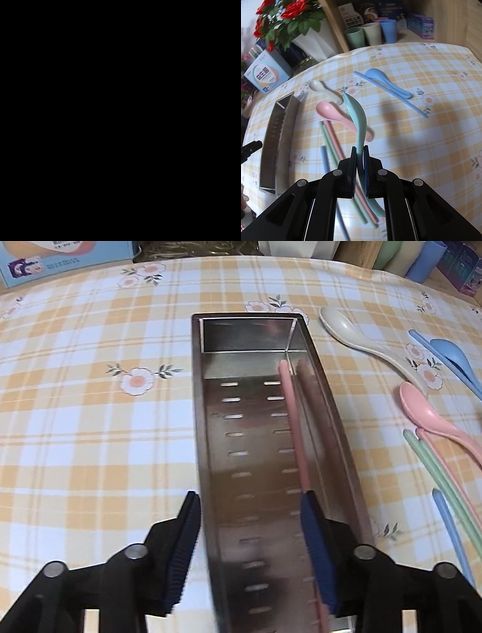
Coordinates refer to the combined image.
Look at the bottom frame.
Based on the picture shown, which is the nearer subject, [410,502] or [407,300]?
[410,502]

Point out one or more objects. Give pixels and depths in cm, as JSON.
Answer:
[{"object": "steel tray", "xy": [341, 443], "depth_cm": 17.8}]

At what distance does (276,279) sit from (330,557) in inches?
13.47

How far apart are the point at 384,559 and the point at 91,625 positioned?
0.604 feet

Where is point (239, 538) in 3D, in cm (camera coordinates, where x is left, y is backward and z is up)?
(0.2, -18.3, -6.8)

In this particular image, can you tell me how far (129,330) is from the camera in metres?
0.264

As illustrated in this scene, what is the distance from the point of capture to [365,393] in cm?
25.2

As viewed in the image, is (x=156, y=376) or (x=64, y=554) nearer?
(x=64, y=554)

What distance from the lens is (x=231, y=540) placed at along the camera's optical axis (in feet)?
0.598

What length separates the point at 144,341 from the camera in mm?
259

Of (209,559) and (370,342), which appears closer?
(209,559)

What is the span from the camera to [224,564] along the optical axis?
17.4 centimetres

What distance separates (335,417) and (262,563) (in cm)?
10.9

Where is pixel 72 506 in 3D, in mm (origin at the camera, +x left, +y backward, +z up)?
(124, -181, -52)

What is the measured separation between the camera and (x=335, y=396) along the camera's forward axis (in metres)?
0.247

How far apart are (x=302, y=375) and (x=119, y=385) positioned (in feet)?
0.515

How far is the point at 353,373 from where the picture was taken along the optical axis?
263 mm

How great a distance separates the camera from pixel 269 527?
18.8 cm
